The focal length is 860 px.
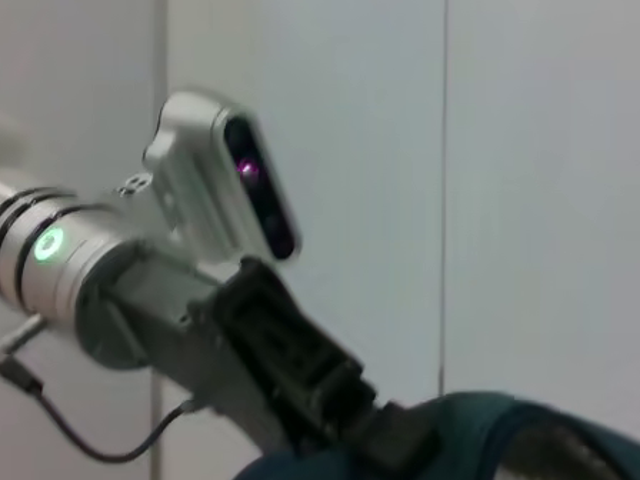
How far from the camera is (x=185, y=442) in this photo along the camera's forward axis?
4.141 feet

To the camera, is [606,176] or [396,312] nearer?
[606,176]

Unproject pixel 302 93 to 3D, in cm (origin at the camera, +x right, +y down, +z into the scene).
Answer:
(-1.9, -15.6, 92.2)

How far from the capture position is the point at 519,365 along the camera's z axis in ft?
2.058

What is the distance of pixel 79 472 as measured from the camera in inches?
55.07

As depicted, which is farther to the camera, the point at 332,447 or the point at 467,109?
the point at 467,109

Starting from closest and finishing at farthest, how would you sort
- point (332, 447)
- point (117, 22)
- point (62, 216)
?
1. point (332, 447)
2. point (62, 216)
3. point (117, 22)

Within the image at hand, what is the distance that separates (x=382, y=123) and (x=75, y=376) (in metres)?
0.801

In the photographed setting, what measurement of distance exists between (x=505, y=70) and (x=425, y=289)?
0.638 feet

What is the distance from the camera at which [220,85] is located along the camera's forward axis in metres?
1.131

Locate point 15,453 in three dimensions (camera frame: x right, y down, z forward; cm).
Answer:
(-47.2, 33.2, 136.3)

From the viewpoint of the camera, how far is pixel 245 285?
12.40 inches

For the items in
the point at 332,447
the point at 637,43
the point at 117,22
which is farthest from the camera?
the point at 117,22

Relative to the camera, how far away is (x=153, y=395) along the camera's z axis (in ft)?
4.651

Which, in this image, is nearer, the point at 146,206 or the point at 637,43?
the point at 146,206

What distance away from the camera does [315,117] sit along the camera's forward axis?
896 mm

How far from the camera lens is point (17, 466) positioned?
136.8 cm

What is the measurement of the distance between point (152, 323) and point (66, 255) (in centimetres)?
5.2

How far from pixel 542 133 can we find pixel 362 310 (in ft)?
0.913

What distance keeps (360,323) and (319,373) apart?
1.727ft

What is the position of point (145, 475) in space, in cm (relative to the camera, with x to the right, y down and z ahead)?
(-28.6, 38.5, 142.8)

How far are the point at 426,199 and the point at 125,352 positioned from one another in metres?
0.401

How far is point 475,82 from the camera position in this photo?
0.672 m
